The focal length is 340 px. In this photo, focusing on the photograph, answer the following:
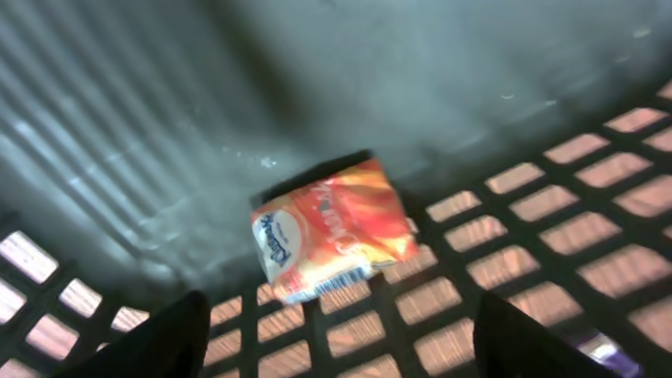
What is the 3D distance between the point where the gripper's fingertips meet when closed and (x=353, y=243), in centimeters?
6.8

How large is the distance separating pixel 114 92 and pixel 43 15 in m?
0.04

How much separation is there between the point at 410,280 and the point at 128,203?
15.4 centimetres

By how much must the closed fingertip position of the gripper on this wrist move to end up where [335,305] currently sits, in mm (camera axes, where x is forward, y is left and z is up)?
(75, 0, -24)

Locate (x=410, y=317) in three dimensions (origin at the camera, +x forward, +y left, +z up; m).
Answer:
(0.149, -0.032, -0.056)

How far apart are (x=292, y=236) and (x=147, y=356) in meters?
0.10

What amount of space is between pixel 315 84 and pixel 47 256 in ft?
0.54

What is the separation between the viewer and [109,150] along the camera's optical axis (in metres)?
0.17

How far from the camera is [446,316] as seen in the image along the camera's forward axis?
143 mm

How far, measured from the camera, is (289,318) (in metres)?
0.18

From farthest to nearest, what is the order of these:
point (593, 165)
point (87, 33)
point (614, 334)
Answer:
1. point (593, 165)
2. point (87, 33)
3. point (614, 334)

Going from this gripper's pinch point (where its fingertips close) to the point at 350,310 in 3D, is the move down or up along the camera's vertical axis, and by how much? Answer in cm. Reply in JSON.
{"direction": "down", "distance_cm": 2.4}

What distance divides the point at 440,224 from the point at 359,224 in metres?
0.05

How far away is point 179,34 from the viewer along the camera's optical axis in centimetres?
15.4

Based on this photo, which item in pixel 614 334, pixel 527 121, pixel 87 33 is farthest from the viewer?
pixel 527 121

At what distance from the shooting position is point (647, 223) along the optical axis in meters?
0.14

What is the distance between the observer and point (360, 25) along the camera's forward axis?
0.17 metres

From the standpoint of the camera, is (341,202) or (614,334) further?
(341,202)

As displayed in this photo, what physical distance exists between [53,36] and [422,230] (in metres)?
0.19

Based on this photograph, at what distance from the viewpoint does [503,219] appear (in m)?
0.17

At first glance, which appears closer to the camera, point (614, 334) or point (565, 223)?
point (614, 334)

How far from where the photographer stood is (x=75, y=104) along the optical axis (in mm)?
157

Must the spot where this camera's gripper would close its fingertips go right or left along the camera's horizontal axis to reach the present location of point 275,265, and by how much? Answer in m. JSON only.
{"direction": "left", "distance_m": 0.029}

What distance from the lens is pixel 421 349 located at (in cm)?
13.7

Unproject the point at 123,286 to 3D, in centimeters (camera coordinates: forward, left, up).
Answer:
(19.9, 12.6, -5.7)

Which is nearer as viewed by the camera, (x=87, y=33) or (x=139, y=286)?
(x=87, y=33)

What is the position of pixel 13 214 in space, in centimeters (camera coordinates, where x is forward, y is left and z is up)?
(16.8, 16.2, -1.2)
